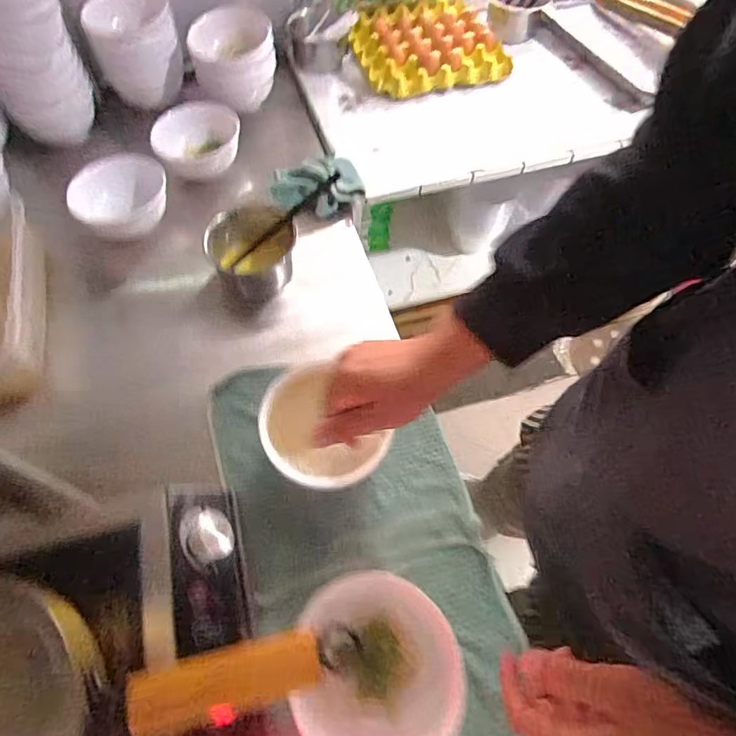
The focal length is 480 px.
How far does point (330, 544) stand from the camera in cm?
53.8

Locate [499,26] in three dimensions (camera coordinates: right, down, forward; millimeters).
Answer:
(312, -820, 1120)

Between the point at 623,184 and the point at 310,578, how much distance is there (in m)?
0.47

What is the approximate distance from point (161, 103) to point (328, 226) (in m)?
0.53

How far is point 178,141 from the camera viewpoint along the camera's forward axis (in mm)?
800

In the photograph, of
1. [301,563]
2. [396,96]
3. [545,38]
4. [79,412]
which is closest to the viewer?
[301,563]

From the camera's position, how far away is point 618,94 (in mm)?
982

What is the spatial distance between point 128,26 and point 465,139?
73.0 cm

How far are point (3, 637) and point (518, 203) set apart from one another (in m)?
1.15

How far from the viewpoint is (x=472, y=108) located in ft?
3.41

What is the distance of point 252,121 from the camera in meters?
0.92

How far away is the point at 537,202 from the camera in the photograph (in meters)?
1.11

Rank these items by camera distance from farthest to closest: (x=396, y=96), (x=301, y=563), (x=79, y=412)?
(x=396, y=96)
(x=79, y=412)
(x=301, y=563)

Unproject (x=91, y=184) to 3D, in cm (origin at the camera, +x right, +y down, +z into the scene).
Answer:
(-42.8, -28.3, 69.3)

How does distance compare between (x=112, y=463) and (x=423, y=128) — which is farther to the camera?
(x=423, y=128)

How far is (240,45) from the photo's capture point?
879 mm

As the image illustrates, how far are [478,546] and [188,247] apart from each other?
695 millimetres

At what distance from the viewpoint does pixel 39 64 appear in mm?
722

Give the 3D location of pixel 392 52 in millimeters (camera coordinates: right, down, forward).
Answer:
(49, -664, 972)

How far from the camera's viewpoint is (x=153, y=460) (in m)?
0.74

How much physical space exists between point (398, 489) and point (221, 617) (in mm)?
234

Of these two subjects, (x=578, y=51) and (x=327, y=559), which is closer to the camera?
(x=327, y=559)

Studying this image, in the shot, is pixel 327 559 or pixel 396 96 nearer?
pixel 327 559
